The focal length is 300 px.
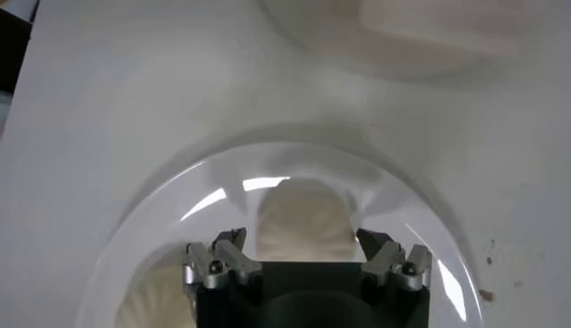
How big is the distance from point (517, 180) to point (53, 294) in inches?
16.22

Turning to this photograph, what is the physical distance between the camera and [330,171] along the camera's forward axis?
0.244 meters

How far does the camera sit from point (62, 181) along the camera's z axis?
0.840 ft

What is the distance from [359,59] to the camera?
0.275m

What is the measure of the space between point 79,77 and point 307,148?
0.716 feet

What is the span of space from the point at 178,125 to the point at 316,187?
5.28 inches

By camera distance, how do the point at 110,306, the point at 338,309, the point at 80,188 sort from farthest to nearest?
the point at 80,188 > the point at 110,306 > the point at 338,309

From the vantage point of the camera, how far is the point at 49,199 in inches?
9.99

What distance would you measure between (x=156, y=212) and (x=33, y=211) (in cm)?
11.7

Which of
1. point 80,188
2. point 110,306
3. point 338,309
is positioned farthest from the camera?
point 80,188

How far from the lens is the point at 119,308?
0.685ft

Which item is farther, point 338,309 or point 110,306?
point 110,306

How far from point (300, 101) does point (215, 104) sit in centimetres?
7.7

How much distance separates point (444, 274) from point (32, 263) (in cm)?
34.4

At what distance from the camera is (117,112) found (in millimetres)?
265

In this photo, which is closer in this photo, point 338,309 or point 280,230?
point 338,309

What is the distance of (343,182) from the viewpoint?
24.5 cm

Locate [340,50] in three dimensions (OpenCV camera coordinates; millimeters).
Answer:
(48, -109, 276)

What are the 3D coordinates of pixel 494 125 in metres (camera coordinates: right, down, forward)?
(0.189, -0.039, 0.269)

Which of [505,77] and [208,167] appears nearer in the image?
[208,167]

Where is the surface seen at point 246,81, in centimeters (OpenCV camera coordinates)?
(-3.9, -7.9, 27.1)

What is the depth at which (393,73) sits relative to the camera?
0.898 feet

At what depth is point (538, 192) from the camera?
26.2 centimetres
